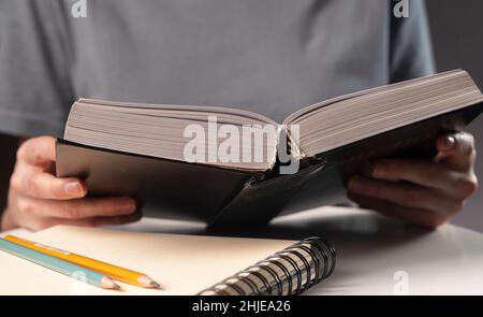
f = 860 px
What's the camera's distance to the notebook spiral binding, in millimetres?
667 millimeters
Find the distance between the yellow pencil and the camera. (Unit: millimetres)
697 millimeters
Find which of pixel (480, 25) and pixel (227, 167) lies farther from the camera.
pixel (480, 25)
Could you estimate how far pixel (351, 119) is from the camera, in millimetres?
729 millimeters
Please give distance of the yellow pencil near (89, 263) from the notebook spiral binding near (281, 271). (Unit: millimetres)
157 millimeters
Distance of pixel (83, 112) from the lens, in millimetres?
765 millimeters
